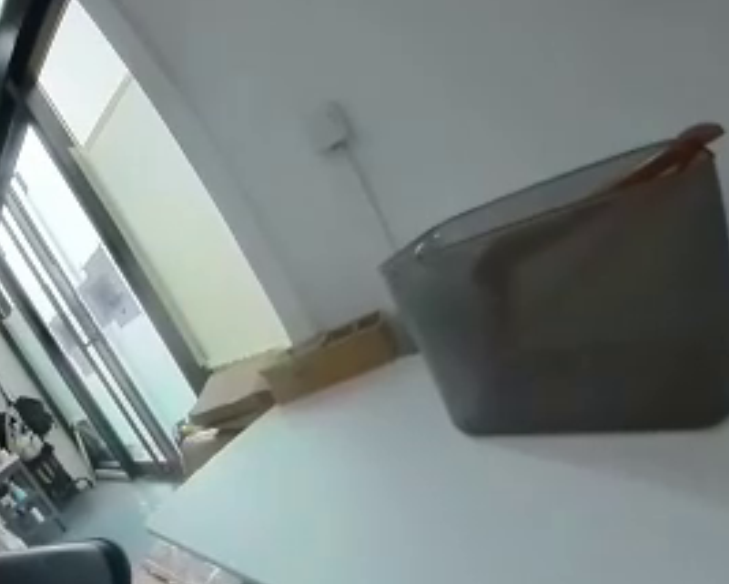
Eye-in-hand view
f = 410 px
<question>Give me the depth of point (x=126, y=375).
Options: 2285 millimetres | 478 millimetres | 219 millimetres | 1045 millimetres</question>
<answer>2285 millimetres</answer>
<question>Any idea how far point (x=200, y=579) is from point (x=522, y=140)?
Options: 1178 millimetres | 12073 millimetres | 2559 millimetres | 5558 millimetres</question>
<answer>1178 millimetres</answer>
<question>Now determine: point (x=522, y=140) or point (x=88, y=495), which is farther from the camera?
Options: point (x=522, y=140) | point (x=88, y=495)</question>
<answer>point (x=88, y=495)</answer>
